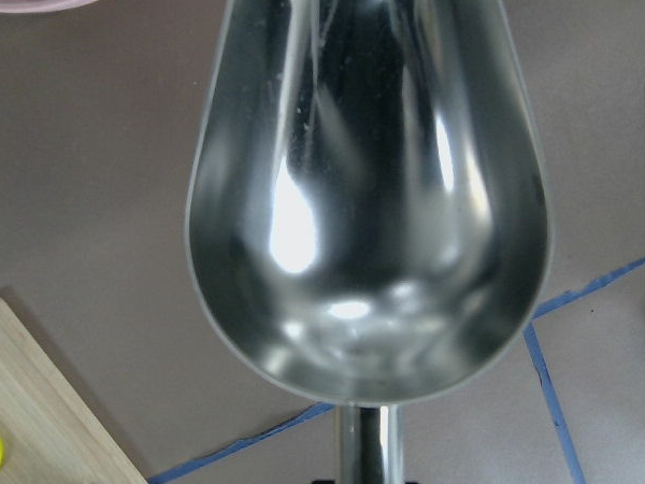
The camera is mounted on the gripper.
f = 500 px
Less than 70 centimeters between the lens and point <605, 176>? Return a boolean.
true
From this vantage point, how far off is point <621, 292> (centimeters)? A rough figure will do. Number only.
42
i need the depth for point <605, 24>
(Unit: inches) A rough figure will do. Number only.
14
